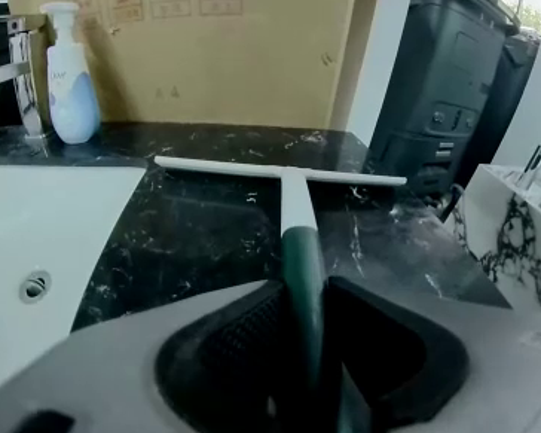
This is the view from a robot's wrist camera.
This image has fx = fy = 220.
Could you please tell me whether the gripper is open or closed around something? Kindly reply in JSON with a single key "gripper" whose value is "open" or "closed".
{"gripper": "closed"}

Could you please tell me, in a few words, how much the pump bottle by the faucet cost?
Sorry, the photo can't show that.

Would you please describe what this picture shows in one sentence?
A gripper holds a squeegee with a green and white handle over a dark, marble-patterned countertop, beside a white sink with a faucet and a pump bottle.

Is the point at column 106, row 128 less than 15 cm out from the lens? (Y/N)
N

